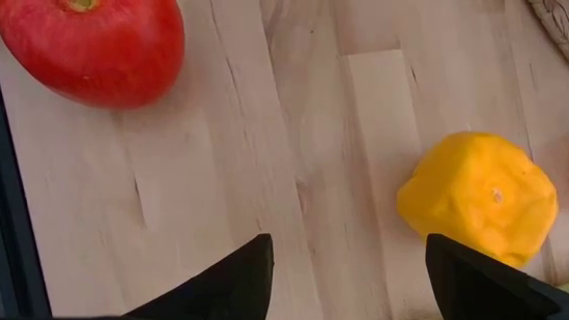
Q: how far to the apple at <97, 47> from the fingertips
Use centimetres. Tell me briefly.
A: 13.4cm from the fingertips.
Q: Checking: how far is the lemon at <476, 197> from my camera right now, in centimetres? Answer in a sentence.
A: It's roughly 16.4cm from the lens.
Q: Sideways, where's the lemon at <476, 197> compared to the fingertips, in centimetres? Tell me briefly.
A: Estimate: 6.3cm to the right.
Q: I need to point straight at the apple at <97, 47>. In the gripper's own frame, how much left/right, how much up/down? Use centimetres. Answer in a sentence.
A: It's 10.5cm to the left and 6.2cm up.
